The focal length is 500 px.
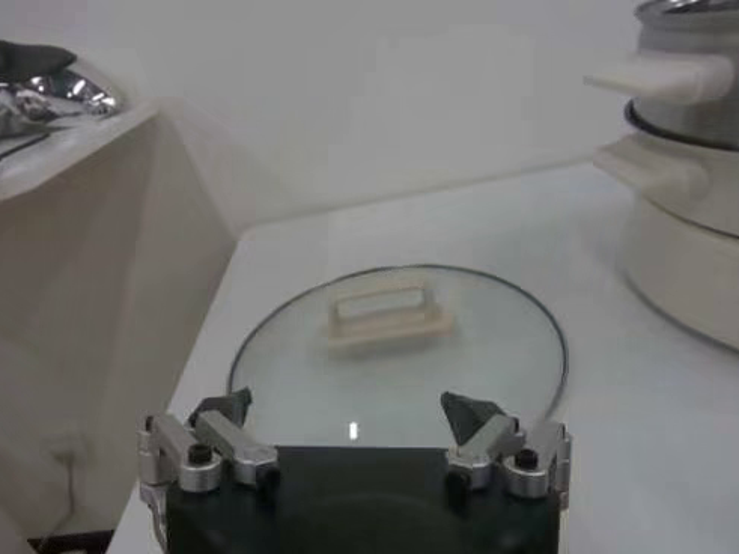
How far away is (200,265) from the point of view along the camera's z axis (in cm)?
78.3

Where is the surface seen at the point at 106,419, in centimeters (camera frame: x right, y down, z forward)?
(-52.3, 28.2, 93.8)

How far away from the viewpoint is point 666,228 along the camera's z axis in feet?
1.24

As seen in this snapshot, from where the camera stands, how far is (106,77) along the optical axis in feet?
2.10

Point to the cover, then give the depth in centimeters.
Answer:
(348,407), 38.6 centimeters

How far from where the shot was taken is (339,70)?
652 mm

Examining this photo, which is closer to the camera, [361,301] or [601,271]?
[361,301]

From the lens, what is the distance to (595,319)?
1.394 feet

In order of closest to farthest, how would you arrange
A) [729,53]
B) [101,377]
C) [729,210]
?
1. [729,53]
2. [729,210]
3. [101,377]

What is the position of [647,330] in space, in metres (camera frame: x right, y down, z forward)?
(0.217, 0.042, 0.404)

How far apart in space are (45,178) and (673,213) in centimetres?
49.9

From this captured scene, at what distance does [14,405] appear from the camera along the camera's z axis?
919 mm

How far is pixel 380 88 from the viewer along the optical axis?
0.67m

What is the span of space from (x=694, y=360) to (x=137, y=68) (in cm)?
69.5

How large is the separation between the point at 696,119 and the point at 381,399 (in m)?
0.28

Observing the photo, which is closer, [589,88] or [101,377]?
[589,88]

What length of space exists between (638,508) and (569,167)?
0.51 metres

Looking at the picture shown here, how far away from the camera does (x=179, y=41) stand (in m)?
0.63
